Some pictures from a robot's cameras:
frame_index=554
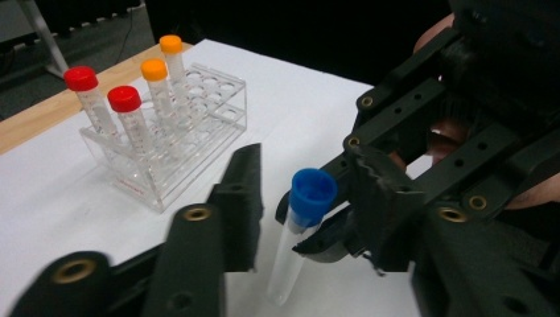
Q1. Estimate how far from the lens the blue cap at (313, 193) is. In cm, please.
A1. The blue cap at (313, 193) appears at a camera distance of 10.9 centimeters.

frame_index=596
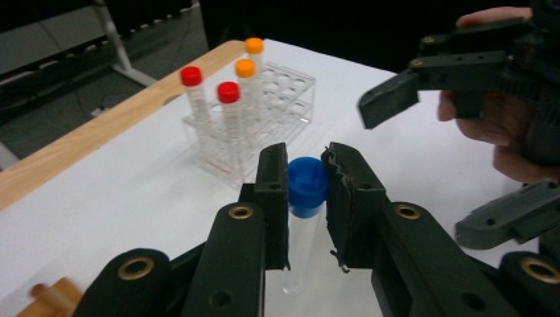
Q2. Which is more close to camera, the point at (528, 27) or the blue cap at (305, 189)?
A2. Between the point at (528, 27) and the blue cap at (305, 189), the one closer to the camera is the blue cap at (305, 189).

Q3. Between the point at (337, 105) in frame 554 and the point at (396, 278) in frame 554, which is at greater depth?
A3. Of the pair the point at (337, 105) in frame 554 and the point at (396, 278) in frame 554, the one farther out is the point at (337, 105) in frame 554.

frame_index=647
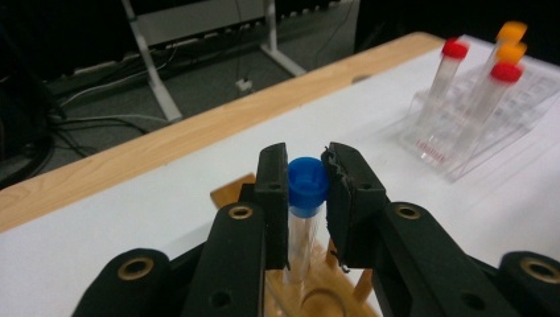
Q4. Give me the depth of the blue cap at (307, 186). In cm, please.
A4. The blue cap at (307, 186) lies at roughly 9.2 centimeters from the camera.

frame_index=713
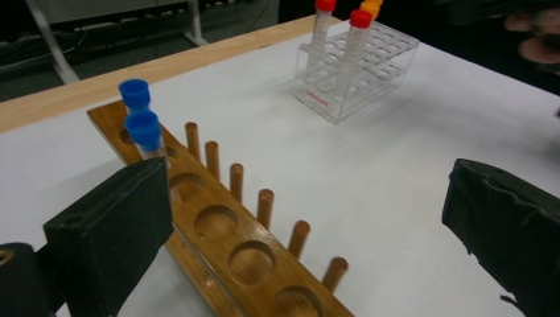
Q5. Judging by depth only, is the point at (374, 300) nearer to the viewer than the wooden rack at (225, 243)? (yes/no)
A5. no

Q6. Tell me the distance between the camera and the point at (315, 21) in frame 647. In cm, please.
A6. The depth at the point at (315, 21) in frame 647 is 225.7 centimeters.

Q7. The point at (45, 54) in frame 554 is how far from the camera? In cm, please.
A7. From where the picture was taken, the point at (45, 54) in frame 554 is about 169.8 centimeters away.

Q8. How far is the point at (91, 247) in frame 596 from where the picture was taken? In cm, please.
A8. The point at (91, 247) in frame 596 is at a depth of 28.6 centimeters.

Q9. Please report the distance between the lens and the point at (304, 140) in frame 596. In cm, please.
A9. Measured from the camera, the point at (304, 140) in frame 596 is 39.2 centimeters away.

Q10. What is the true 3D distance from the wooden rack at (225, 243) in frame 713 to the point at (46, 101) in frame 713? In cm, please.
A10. The vector from the wooden rack at (225, 243) in frame 713 to the point at (46, 101) in frame 713 has a length of 38.0 centimeters.

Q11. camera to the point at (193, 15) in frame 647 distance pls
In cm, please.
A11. The depth at the point at (193, 15) in frame 647 is 152.9 centimeters.

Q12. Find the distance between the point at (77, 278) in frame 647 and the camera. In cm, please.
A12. Looking through the camera, the point at (77, 278) in frame 647 is about 25.0 centimeters away.

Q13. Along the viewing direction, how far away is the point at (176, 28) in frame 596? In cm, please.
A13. The distance between the lens and the point at (176, 28) in frame 596 is 218.9 centimeters.

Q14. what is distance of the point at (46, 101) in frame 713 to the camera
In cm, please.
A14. The range from the camera to the point at (46, 101) in frame 713 is 37.3 centimeters.

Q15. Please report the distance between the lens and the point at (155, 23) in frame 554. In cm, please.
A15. The point at (155, 23) in frame 554 sits 137.3 centimeters from the camera.

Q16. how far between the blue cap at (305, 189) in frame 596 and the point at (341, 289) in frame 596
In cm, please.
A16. The straight-line distance between the blue cap at (305, 189) in frame 596 and the point at (341, 289) in frame 596 is 20.2 centimeters.

